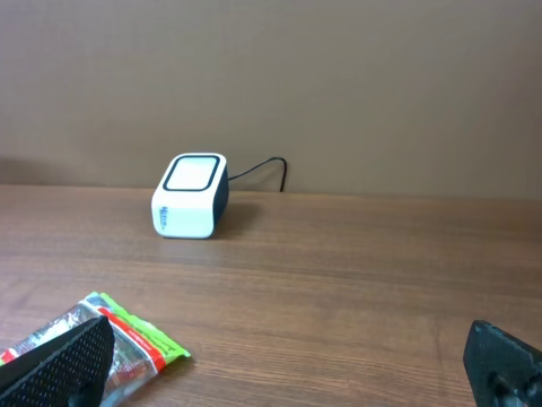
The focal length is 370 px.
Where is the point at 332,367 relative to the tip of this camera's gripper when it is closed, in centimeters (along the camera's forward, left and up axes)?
(21.3, -4.8, -10.5)

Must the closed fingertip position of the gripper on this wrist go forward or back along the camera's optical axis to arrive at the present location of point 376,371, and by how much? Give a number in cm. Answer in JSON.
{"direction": "forward", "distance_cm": 20.6}

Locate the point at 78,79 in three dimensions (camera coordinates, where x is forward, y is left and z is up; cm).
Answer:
(64.2, 33.0, 21.3)

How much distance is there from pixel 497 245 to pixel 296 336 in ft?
0.970

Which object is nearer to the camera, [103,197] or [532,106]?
[532,106]

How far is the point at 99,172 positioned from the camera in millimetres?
721

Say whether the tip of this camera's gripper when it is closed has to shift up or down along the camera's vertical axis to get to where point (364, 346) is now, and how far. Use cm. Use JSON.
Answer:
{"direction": "down", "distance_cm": 9.4}

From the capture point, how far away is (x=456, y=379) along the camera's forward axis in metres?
0.287

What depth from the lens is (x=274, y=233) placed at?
1.705 ft

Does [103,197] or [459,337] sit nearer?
[459,337]

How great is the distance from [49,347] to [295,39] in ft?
1.767

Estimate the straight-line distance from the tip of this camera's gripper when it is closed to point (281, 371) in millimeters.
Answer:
239

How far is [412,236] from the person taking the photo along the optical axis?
1.591 feet

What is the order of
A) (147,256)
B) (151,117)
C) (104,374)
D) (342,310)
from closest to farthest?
(104,374)
(342,310)
(147,256)
(151,117)

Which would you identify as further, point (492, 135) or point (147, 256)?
point (492, 135)

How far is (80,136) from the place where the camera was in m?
0.694

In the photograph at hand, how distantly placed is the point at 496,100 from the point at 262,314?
445 mm

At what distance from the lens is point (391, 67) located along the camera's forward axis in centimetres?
52.1

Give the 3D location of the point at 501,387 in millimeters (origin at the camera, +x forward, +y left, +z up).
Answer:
(77, -51, -40)

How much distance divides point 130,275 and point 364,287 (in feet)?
0.911

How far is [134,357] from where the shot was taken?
302mm

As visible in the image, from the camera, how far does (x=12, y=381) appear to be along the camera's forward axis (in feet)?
0.211

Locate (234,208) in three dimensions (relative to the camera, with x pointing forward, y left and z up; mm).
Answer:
(601, 59, -8)

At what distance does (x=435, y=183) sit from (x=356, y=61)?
233 millimetres

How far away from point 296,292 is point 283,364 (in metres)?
0.097

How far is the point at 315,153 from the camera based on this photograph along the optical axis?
1.988 feet

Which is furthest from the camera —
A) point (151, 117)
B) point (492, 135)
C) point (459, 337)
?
point (151, 117)
